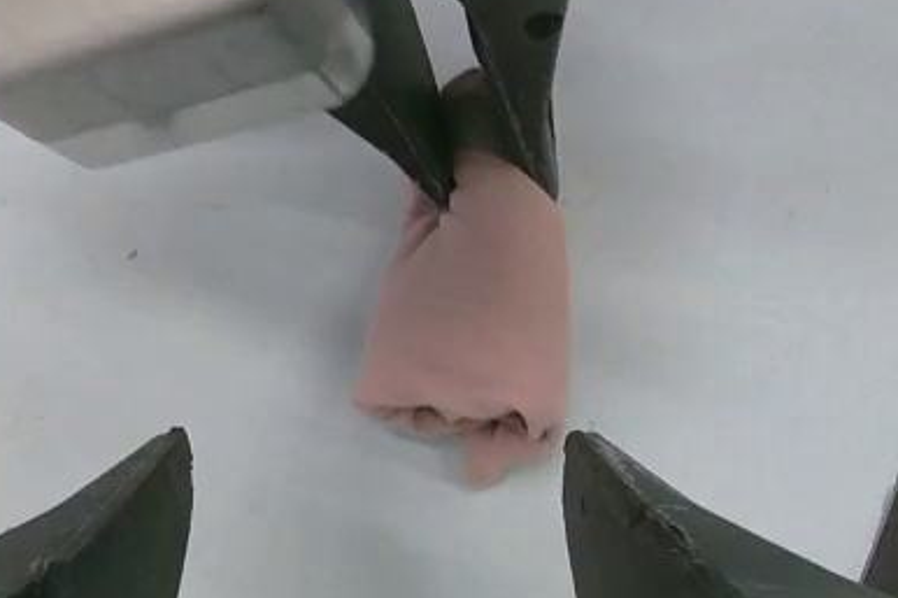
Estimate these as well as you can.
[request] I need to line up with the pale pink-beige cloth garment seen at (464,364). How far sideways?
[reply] right 2.0cm
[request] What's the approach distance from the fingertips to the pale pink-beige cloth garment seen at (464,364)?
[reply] approximately 4.9cm
